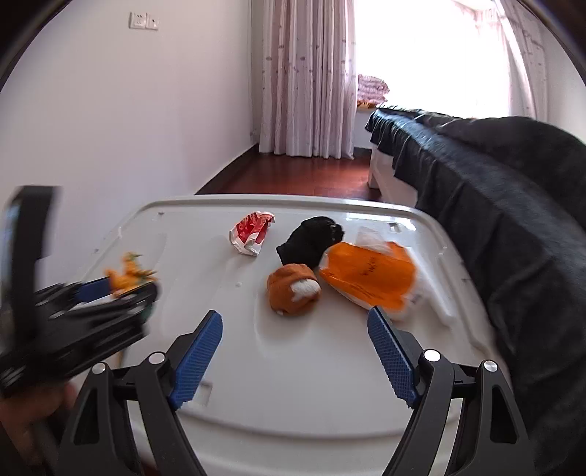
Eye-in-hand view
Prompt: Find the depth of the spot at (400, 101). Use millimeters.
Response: About 1557 millimeters

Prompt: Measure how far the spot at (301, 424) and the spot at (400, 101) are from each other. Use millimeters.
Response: About 2305 millimeters

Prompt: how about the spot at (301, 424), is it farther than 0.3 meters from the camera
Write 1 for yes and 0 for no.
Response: 0

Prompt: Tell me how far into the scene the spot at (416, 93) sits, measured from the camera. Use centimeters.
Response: About 149.6 centimeters

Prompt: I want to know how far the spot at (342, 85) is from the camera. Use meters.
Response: About 1.358 meters

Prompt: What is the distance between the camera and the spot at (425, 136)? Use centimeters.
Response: About 48.7 centimeters

